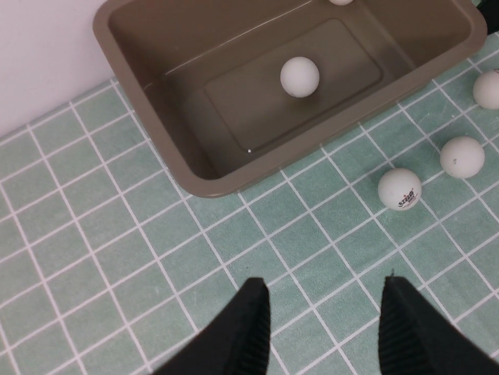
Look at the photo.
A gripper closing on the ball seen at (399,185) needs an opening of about 39 mm.
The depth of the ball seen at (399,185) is 423 mm.
